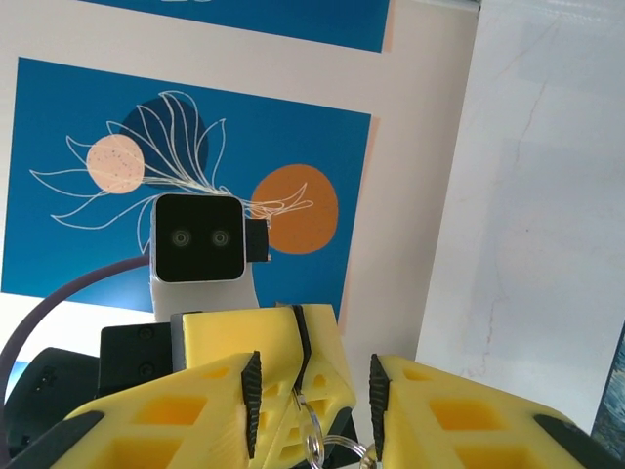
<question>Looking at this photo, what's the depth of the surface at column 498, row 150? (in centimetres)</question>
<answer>47.7 cm</answer>
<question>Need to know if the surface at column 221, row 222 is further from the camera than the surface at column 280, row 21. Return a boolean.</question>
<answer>false</answer>
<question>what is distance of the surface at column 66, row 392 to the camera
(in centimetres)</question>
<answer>19.6 cm</answer>
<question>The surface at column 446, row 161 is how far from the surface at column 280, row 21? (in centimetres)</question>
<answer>37.9 cm</answer>
